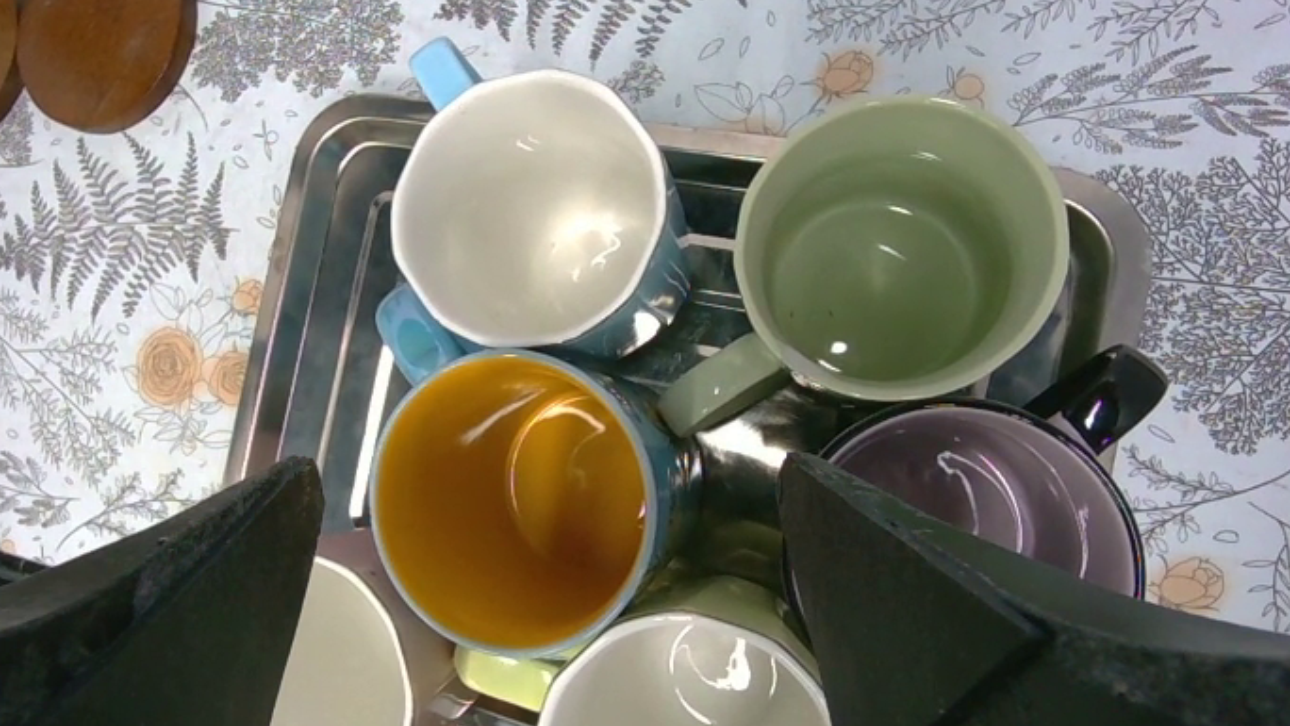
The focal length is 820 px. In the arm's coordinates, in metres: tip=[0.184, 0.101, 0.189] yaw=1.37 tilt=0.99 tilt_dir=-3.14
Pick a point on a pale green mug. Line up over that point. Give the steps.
Pale green mug: pixel (902, 214)
Spot straight below the gripper: (631, 464)
Offset right in the image ~ 0.080 m
Offset up in the image ~ 0.091 m
Image right, in the arm's axes = (cos(yaw), sin(yaw)) = (cos(1.37), sin(1.37)) = (0.199, 0.980)
Image up, in the arm's axes = (-sin(yaw), cos(yaw)) = (-0.980, 0.199)
Move = offset right * image right + offset up * image up = 0.080 * (0.199, 0.980) + 0.091 * (-0.980, 0.199) = (-0.073, 0.097) m
New position = tip + move = (0.184, 0.101) + (-0.073, 0.097) = (0.111, 0.198) m
Distance to move = sqrt((-0.073)**2 + 0.097**2) = 0.121 m
Lined up to begin with (within 0.02 m)? 0.121 >= 0.02, so no
